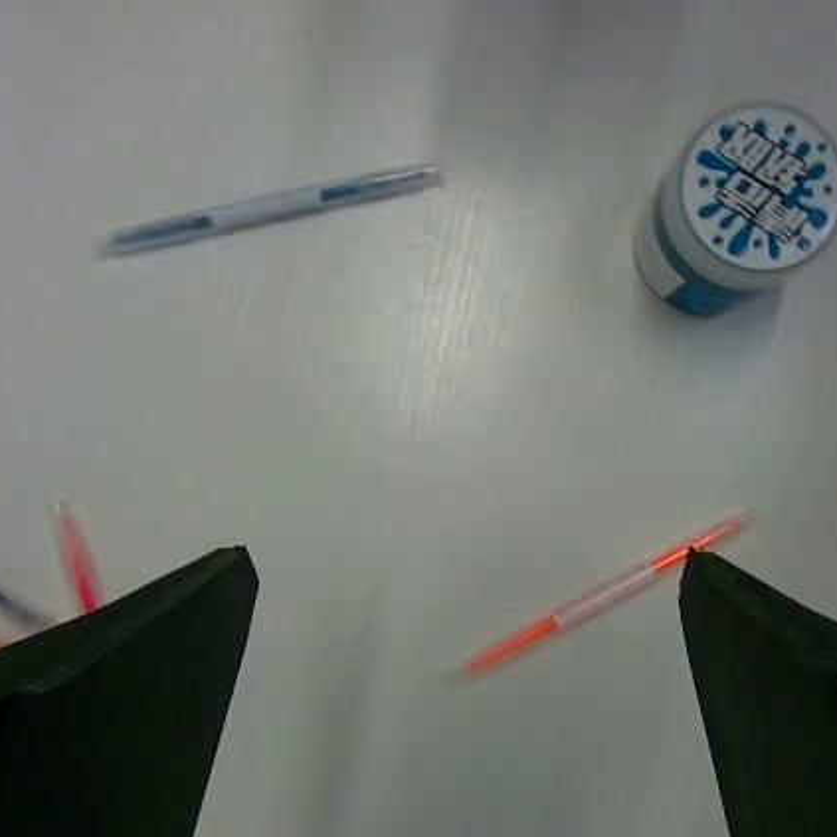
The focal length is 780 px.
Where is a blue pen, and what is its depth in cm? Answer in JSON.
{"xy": [270, 206], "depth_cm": 33.6}
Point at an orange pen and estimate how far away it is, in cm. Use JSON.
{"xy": [606, 594], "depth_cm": 34.2}
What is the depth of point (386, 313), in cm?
33.9
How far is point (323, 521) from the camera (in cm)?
33.8
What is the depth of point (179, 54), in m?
0.336
